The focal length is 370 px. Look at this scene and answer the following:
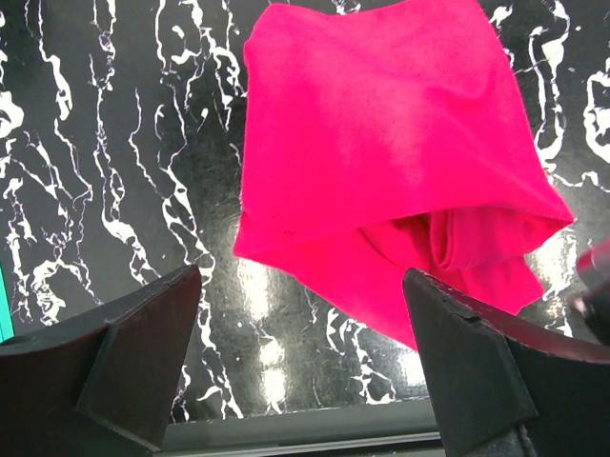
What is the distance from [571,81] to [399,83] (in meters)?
0.16

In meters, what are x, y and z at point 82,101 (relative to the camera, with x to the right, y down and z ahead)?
(-0.187, -0.109, 0.307)

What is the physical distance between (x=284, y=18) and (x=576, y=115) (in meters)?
0.23

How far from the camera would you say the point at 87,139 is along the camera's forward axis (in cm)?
31.0

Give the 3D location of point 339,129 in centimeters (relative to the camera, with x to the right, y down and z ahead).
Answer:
(1.9, -5.9, 21.2)

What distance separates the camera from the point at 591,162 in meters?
0.28

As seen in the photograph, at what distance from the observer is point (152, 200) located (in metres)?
0.31

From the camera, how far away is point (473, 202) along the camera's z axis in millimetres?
201

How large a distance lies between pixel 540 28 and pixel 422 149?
16.9 cm

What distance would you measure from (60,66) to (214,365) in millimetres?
283

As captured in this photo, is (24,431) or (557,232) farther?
(557,232)

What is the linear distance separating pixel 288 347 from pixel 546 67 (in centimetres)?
29.4

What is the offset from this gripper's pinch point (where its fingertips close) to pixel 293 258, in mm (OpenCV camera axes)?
(-8, 0, 117)

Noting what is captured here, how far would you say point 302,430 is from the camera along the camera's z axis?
0.32 m

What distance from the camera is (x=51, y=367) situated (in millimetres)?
63

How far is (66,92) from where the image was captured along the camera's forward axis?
30.8 centimetres

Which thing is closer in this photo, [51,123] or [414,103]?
[414,103]

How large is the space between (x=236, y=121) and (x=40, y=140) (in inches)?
6.77

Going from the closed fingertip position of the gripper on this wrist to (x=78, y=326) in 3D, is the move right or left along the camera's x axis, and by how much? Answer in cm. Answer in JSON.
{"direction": "left", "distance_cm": 5.0}

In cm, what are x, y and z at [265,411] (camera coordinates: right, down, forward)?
(-3.5, 15.3, 31.5)

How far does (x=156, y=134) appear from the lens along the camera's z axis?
0.30 meters

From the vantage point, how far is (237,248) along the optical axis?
244 millimetres

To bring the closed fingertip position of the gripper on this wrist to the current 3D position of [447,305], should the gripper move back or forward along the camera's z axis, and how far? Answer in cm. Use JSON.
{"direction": "back", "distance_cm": 4.2}

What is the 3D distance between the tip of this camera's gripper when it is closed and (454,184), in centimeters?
10.6

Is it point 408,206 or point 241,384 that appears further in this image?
point 241,384

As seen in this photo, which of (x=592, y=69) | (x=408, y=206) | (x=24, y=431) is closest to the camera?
(x=24, y=431)

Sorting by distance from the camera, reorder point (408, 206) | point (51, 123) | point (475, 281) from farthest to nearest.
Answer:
point (51, 123)
point (475, 281)
point (408, 206)
